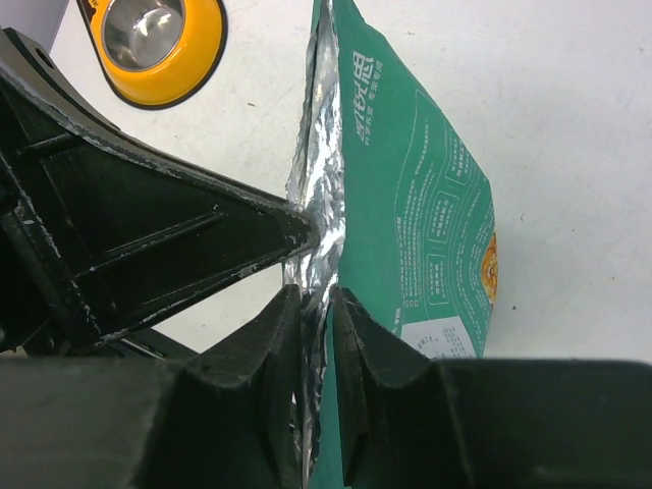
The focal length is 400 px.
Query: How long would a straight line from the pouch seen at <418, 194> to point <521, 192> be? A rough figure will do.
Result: 311 mm
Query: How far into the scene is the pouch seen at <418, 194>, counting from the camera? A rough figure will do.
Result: 209 mm
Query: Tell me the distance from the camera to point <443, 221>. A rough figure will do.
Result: 235 mm
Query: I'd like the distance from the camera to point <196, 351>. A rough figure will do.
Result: 549 mm
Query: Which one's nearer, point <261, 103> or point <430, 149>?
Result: point <430, 149>
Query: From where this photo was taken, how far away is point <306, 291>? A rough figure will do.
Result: 141 mm
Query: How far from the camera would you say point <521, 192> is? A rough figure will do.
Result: 461 mm
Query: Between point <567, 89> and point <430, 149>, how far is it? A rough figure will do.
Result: 360 mm
